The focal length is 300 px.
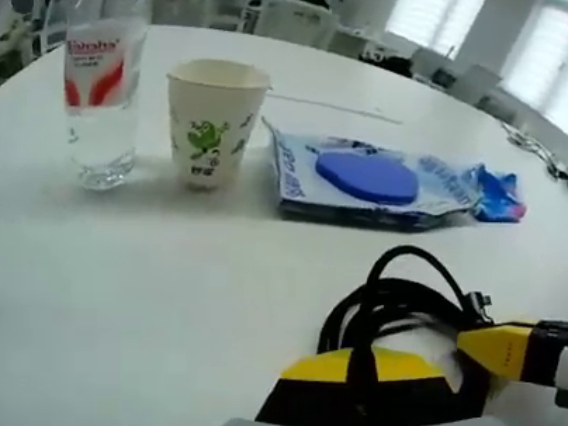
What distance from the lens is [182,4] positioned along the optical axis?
1.412 meters

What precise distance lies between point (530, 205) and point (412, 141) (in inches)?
9.97

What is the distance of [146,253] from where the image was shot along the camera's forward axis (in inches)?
6.45

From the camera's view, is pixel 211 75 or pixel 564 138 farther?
pixel 564 138

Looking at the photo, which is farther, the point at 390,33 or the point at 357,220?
the point at 390,33

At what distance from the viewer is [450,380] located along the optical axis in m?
0.134

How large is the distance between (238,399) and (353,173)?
0.689 feet

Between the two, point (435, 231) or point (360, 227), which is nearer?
point (360, 227)

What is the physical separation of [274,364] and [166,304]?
0.209 ft

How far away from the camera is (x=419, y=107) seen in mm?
651

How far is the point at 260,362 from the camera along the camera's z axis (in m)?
0.131

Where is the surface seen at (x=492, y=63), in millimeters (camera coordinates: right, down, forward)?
(1916, -1509, 2091)

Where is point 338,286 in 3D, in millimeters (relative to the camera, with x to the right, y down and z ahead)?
(33, 45, 178)

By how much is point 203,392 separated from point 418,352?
12.2cm

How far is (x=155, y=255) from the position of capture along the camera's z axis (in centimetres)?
16.5

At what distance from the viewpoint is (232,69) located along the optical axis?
0.687 feet

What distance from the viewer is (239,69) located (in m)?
0.210
